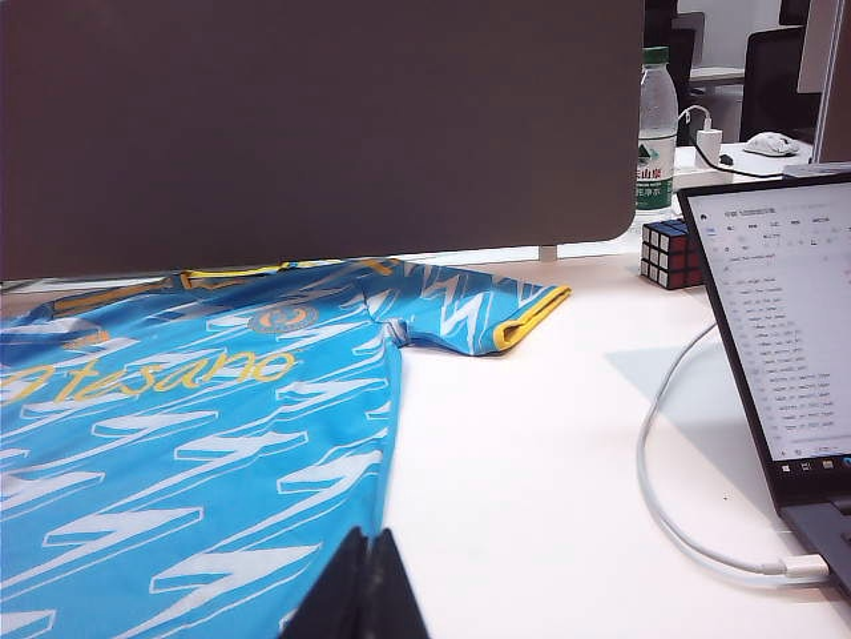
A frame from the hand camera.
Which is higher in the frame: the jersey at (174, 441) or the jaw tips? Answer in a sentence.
In the frame, the jersey at (174, 441) appears higher than the jaw tips.

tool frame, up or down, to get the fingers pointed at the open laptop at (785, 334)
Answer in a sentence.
Move the gripper down.

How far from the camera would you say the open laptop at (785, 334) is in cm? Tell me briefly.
36.2 cm from the camera.

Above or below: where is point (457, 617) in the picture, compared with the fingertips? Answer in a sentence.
In the picture, point (457, 617) is below the fingertips.

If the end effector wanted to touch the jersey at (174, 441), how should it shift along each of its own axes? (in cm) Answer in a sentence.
The gripper should go 18.9 cm to the left, 23.2 cm down and 27.1 cm forward.

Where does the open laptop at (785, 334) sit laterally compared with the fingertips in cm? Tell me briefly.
Just about 21.3 cm to the right.

